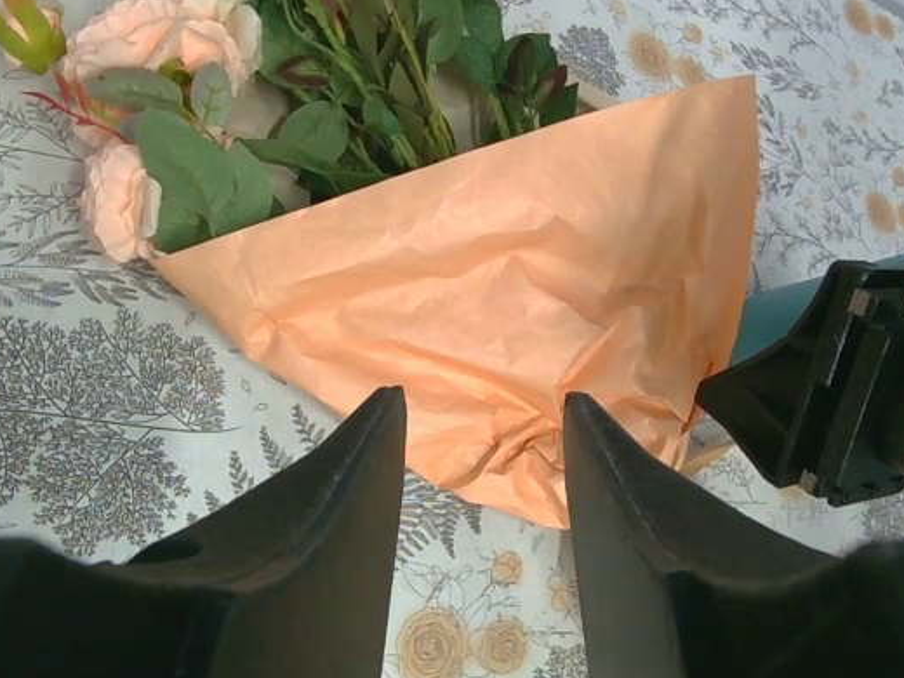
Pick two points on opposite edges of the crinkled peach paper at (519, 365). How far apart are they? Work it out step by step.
Actual span ~ 18.5 cm
Edge pixels: (450, 161), (564, 495)
Span in pixels = sqrt((564 - 450)**2 + (495 - 161)**2) = 353 px
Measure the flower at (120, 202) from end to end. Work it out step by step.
Actual span ~ 4.8 cm
Edge pixels: (115, 259), (126, 145)
Span in pixels = sqrt((126 - 115)**2 + (259 - 145)**2) = 115 px
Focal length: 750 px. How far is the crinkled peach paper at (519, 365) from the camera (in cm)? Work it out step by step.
Distance = focal length * actual span / span in pixels = 750 * 18.5 / 353 = 39.3 cm
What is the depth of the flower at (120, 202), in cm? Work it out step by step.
Distance = focal length * actual span / span in pixels = 750 * 4.8 / 115 = 31.3 cm
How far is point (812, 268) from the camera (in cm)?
58.7
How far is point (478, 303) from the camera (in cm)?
37.3
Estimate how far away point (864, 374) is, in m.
0.28
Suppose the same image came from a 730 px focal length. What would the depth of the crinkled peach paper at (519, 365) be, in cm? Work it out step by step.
Distance = focal length * actual span / span in pixels = 730 * 18.5 / 353 = 38.3 cm
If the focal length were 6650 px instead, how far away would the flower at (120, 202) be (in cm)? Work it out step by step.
Distance = focal length * actual span / span in pixels = 6650 * 4.8 / 115 = 277.6 cm
